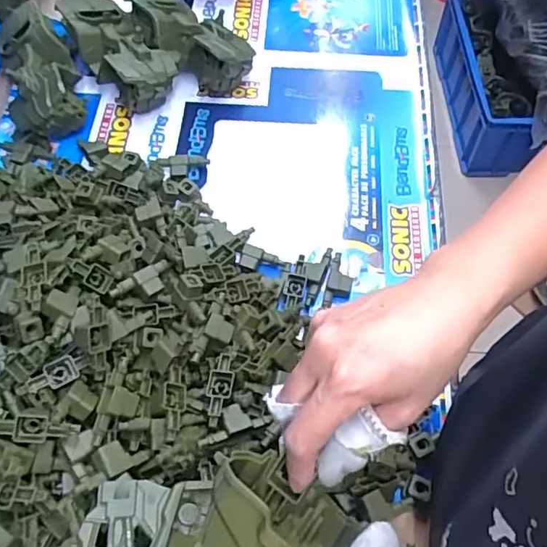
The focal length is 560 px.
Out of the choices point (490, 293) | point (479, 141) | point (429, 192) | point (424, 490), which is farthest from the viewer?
point (479, 141)

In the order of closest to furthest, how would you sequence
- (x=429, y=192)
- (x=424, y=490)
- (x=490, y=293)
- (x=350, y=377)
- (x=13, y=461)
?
1. (x=350, y=377)
2. (x=490, y=293)
3. (x=13, y=461)
4. (x=424, y=490)
5. (x=429, y=192)

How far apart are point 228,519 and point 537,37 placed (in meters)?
1.22

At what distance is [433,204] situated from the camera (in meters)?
0.61

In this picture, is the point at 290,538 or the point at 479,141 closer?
the point at 290,538

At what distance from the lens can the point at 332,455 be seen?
0.904 ft

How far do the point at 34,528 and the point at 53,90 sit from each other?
0.43 meters

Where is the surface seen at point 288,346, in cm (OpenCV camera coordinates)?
(1.4, 6.5, 50.5)

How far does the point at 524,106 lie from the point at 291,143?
0.84m

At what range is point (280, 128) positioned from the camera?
0.68 m

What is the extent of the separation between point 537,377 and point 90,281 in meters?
0.38

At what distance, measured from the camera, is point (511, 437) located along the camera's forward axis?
28.2 centimetres

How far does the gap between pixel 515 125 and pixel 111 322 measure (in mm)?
1156

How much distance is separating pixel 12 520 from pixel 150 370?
0.14 metres

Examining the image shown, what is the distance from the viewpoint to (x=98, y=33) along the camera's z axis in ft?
2.14

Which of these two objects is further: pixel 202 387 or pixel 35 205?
pixel 35 205

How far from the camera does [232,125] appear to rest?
67.7 centimetres

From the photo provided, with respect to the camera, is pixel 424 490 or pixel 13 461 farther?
pixel 424 490

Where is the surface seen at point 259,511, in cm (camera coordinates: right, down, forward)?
(-0.6, 10.3, 25.0)

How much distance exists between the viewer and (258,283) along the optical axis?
53.9 centimetres

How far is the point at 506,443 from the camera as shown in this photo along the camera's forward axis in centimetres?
28.5

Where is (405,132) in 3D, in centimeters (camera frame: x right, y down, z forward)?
(16.1, -17.3, 66.1)

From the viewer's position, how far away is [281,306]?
1.816 ft
